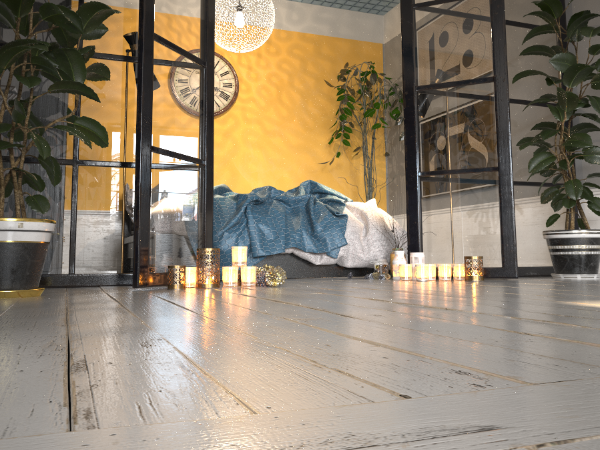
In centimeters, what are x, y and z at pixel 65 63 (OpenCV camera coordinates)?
(-106, -73, 261)

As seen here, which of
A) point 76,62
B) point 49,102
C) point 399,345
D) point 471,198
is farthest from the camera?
point 471,198

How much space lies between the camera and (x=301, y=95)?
21.0 feet

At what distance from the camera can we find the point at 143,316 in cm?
147

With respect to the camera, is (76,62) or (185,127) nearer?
(76,62)

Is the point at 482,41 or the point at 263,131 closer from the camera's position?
the point at 482,41

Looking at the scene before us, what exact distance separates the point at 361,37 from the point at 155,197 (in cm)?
464

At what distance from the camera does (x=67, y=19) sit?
2286mm

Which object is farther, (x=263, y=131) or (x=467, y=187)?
(x=263, y=131)

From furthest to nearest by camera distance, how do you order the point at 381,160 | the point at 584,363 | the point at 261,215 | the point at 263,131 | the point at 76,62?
the point at 381,160 → the point at 263,131 → the point at 261,215 → the point at 76,62 → the point at 584,363

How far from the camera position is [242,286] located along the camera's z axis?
2.93 metres

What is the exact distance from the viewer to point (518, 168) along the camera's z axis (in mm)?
4076

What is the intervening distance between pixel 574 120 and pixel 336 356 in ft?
13.2

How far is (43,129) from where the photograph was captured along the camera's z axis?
2.45 m

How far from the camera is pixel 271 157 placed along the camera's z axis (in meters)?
6.24

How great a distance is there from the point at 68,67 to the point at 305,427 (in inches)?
99.5

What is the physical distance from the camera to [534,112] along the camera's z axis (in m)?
4.16

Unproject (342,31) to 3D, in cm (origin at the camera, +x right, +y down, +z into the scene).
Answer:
(48, -221, 664)

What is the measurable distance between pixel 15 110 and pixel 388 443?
2203mm

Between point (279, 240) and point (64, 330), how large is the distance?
8.54 ft

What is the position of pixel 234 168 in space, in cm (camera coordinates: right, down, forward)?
(-68, -58, 608)

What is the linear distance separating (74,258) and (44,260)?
670mm

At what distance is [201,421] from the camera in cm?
52
